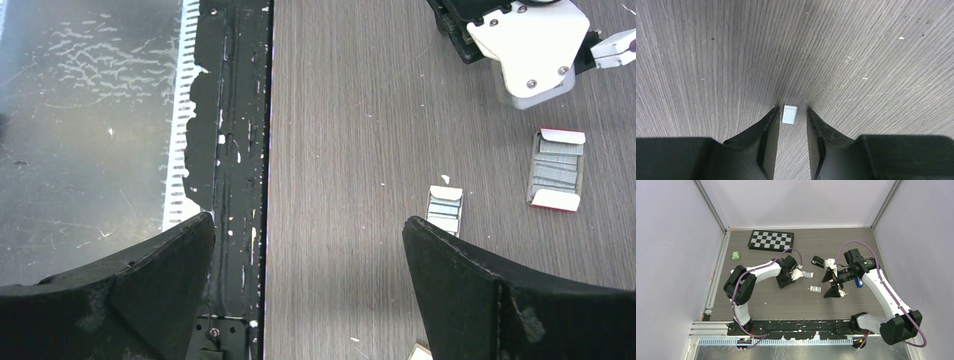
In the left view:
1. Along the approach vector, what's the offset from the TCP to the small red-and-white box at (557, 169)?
11.7 cm.
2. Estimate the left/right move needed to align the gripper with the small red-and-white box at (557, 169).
Right: 22.8 cm.
